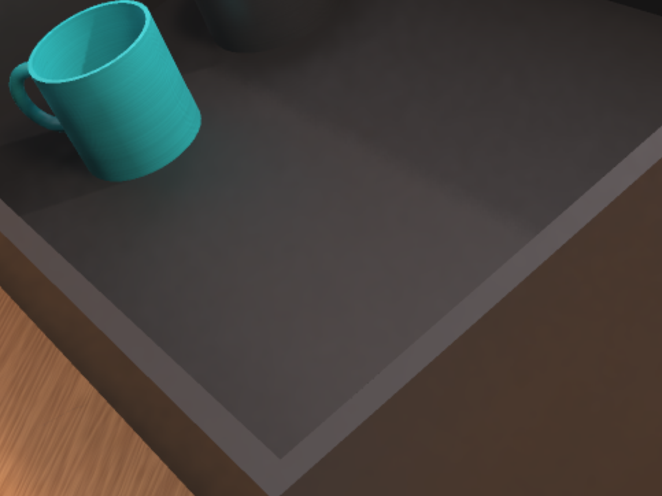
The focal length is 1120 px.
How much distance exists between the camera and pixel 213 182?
27.62 inches

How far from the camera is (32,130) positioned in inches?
32.28

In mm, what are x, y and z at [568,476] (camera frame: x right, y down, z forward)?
(82, 79, 391)

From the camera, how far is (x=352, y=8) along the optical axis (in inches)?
31.29

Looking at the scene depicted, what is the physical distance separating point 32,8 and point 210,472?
540 mm

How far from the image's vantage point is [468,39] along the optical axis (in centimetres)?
72.3

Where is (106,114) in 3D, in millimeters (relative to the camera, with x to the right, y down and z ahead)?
(-141, -84, 697)

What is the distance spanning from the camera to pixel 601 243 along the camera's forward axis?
0.347 meters

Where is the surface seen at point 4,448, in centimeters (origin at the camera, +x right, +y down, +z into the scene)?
(-17.6, 10.8, 59.7)

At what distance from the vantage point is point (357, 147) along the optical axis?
2.231 ft

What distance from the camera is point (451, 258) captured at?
0.587 metres

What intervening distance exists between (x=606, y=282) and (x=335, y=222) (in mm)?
293

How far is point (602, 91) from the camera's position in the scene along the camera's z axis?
644 millimetres

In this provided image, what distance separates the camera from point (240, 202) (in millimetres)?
679
